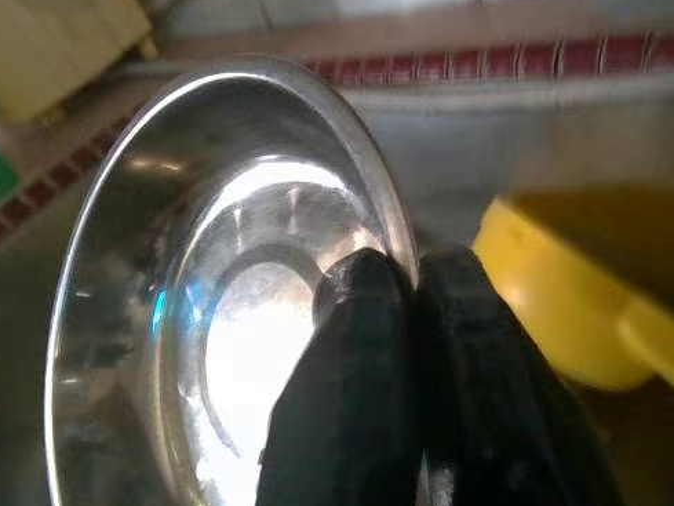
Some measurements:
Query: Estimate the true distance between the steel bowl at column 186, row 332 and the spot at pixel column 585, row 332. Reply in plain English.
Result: The Euclidean distance from the steel bowl at column 186, row 332 to the spot at pixel column 585, row 332 measures 152 millimeters.
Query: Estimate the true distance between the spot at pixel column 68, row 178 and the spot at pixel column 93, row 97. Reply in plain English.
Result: The Euclidean distance from the spot at pixel column 68, row 178 to the spot at pixel column 93, row 97 measures 116 millimeters.
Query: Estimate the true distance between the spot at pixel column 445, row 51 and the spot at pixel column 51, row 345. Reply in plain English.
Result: The Euclidean distance from the spot at pixel column 445, row 51 to the spot at pixel column 51, row 345 measures 229 millimeters.
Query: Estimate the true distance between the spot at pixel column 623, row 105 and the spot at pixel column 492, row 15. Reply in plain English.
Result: The Euclidean distance from the spot at pixel column 623, row 105 to the spot at pixel column 492, row 15 measures 119 millimeters.
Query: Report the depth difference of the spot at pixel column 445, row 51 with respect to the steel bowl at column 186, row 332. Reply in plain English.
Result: Behind the steel bowl at column 186, row 332, at a greater camera distance, sits the spot at pixel column 445, row 51, by 96 millimeters.
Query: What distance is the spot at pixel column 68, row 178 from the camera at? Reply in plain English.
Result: Relative to the camera, the spot at pixel column 68, row 178 sits at a depth of 390 millimeters.
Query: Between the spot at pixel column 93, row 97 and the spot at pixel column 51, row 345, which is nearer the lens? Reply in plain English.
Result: Between the spot at pixel column 51, row 345 and the spot at pixel column 93, row 97, the one that comes first in depth is the spot at pixel column 51, row 345.
